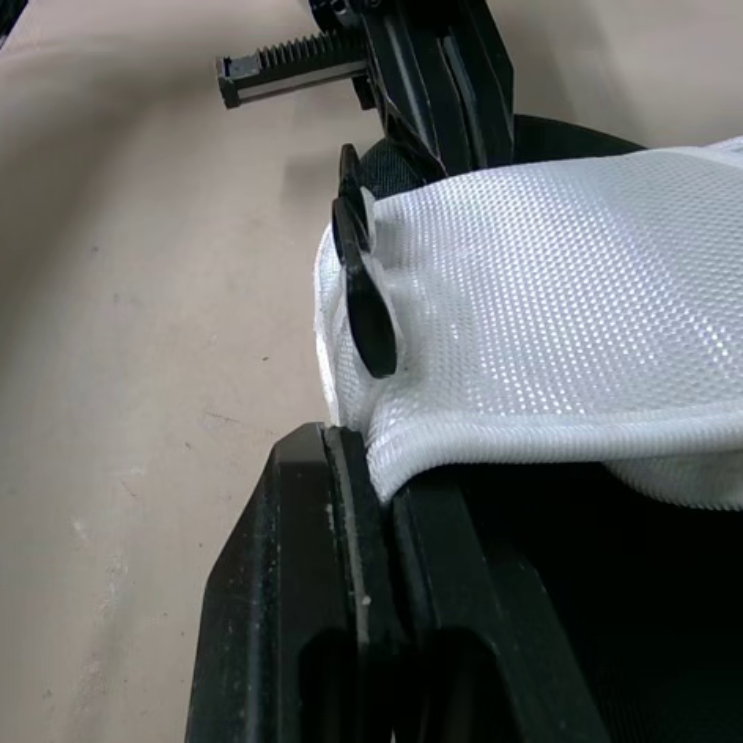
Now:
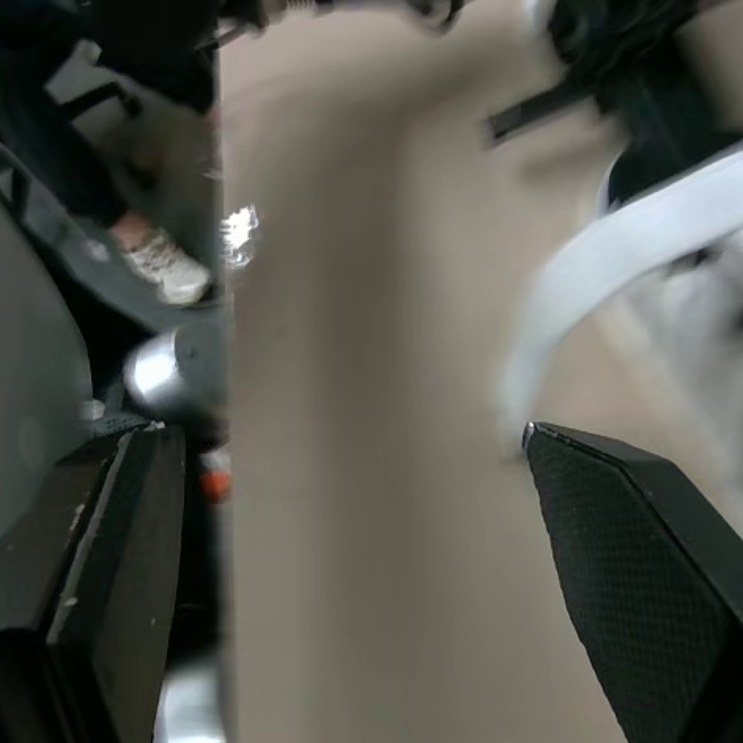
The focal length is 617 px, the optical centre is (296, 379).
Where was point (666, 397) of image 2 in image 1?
hidden
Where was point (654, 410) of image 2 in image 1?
hidden
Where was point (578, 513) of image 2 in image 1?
on the gripper
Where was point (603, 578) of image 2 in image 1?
on the gripper
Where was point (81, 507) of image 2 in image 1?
on the gripper
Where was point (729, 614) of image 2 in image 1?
on the gripper
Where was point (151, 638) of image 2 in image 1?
on the gripper
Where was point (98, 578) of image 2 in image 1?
on the gripper
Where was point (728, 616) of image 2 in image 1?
on the gripper
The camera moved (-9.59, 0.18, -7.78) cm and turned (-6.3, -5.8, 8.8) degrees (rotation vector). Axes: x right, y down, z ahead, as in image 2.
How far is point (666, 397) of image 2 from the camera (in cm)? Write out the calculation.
Same point in image 1: hidden, so can't triangulate
Depth ≈ 21.7 cm
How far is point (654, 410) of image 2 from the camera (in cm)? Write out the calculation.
Same point in image 1: hidden, so can't triangulate
Depth ≈ 21.7 cm
